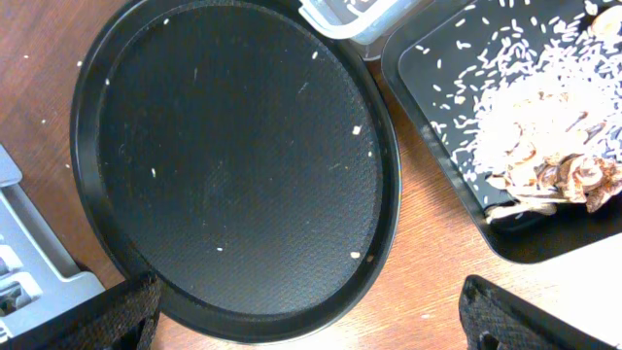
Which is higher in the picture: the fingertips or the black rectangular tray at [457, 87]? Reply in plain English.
The black rectangular tray at [457, 87] is higher in the picture.

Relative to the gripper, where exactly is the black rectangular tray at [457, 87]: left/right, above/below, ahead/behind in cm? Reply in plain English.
11.3 cm to the right, 3.1 cm up and 17.5 cm forward in the hand's frame.

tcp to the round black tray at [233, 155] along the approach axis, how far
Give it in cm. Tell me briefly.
22.2 cm in the pointing direction.

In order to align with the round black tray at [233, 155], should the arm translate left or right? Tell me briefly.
Confirmed: left.

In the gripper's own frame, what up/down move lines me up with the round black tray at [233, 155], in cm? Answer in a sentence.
The up/down offset of the round black tray at [233, 155] from the tool axis, in the gripper's own frame, is 4.2 cm down.

